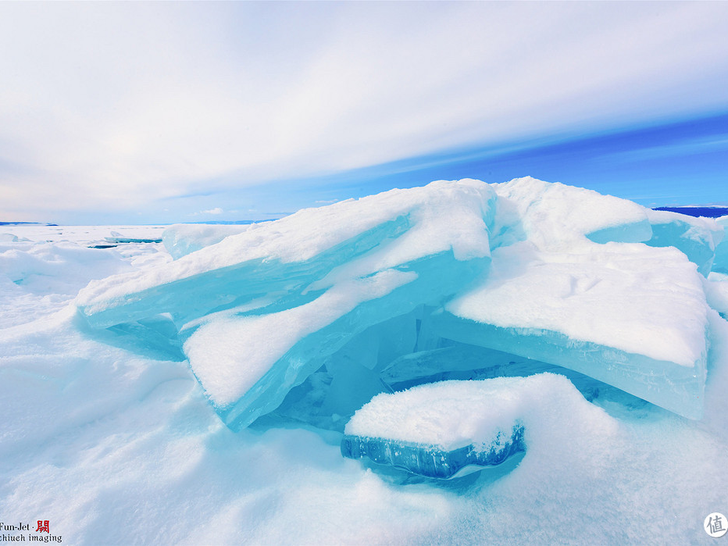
### closest to cam between the blue ice chunk at column 234, row 283 and the spot at pixel column 80, row 425?
the spot at pixel column 80, row 425

### Which is nearer in depth, the spot at pixel column 114, row 411 or the spot at pixel column 537, row 463?
the spot at pixel column 537, row 463

### Please report the distance between the lens and the snow-capped ice block at column 307, row 289.
approximately 1.67 meters

### Camera distance of the spot at pixel column 419, row 267?
approximately 1.70 meters

### Please estimate how far the blue ice chunk at column 234, row 283 lies from the snow-capped ice block at column 307, row 289.
approximately 0.30 meters

